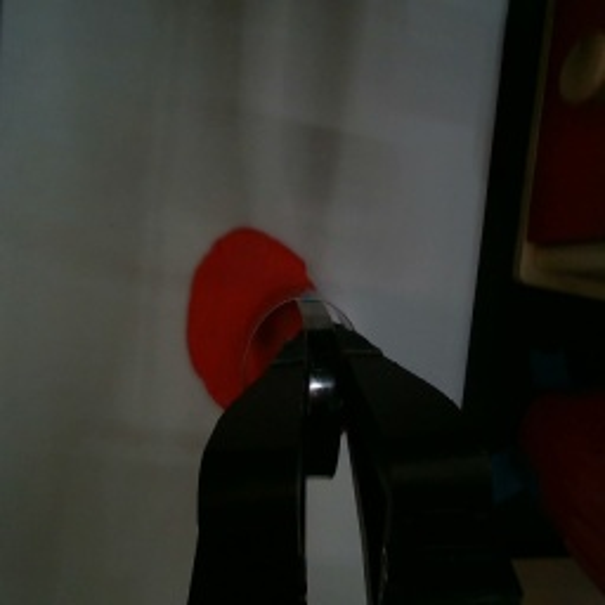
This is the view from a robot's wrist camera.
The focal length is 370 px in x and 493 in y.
What's the distance to pixel (436, 199) from the camera position?
0.224 metres
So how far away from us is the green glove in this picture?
Not in frame
Locate the dough and estimate the distance from the camera (meters).
(232, 308), 0.208 metres
which is deeper pixel (350, 341) or pixel (301, 251)
Pixel (301, 251)
